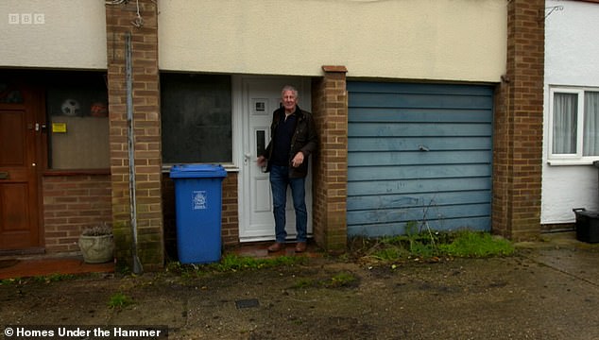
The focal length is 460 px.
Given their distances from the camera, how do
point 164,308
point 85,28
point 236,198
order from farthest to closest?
point 236,198, point 85,28, point 164,308

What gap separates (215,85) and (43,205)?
2.42m

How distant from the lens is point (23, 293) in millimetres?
4164

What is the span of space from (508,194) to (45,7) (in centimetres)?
583

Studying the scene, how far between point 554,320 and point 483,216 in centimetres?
278

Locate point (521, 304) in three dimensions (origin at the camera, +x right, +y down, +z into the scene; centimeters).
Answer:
(191, 116, 396)

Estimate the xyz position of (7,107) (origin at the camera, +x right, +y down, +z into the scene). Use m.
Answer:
(-3.33, -0.71, 5.21)

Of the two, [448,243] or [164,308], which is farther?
[448,243]

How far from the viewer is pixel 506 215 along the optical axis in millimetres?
6066

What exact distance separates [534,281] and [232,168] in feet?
11.5

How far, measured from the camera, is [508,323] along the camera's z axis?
357 centimetres

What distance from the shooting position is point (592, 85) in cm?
639

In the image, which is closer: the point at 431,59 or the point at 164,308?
the point at 164,308

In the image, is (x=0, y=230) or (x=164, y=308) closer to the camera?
(x=164, y=308)

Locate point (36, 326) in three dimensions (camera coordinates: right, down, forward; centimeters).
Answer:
(-201, 119, 350)

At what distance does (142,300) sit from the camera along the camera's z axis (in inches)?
159

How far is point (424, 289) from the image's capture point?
4336mm

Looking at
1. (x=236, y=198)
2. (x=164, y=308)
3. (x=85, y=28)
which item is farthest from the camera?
(x=236, y=198)

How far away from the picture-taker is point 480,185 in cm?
626

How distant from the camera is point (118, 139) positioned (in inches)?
184

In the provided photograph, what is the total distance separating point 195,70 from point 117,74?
79 centimetres

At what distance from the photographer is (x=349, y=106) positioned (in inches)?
224

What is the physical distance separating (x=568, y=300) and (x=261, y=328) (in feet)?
8.91
